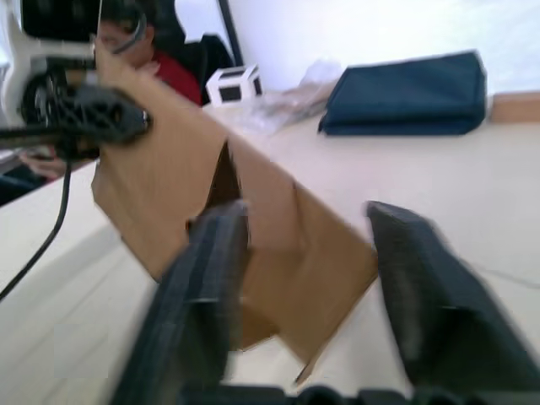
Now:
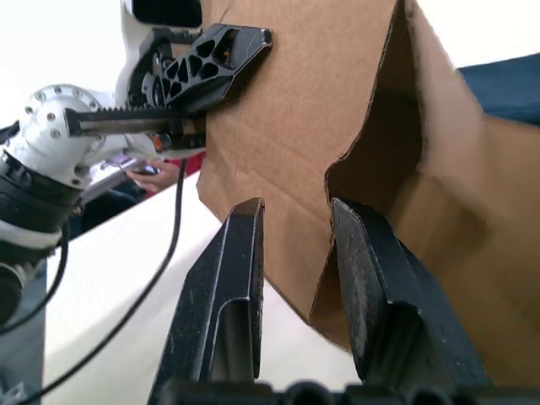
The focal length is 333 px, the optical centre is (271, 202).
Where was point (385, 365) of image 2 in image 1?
on the gripper
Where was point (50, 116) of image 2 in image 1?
out of view
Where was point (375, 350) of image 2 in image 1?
on the gripper
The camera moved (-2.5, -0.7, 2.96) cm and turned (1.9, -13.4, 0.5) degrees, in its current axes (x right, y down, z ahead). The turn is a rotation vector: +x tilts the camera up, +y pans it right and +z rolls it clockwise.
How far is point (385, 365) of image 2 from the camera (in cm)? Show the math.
In image 1: it moves with the camera, so can't triangulate
Estimated depth ≈ 6.6 cm
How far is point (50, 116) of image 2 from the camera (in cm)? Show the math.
In image 1: out of view, so can't triangulate
Estimated depth ≈ 19.7 cm
